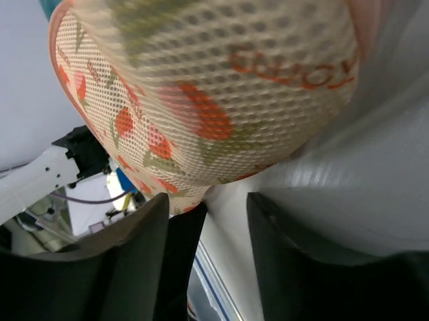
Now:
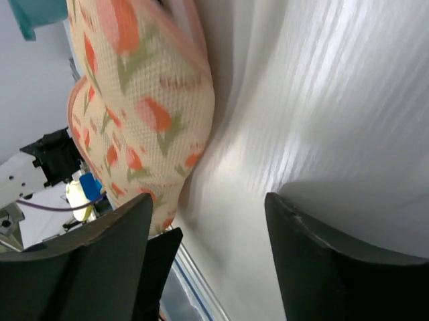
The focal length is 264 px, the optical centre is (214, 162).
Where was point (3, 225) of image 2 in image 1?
[48, 212]
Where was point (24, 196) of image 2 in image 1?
[59, 188]
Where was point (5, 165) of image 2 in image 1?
[40, 158]
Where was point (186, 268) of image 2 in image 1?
[207, 268]
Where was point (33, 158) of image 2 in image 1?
[66, 149]
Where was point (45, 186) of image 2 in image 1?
[78, 177]
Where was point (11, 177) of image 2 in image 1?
[47, 169]
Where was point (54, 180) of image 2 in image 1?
[86, 171]
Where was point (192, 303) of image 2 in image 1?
[212, 305]
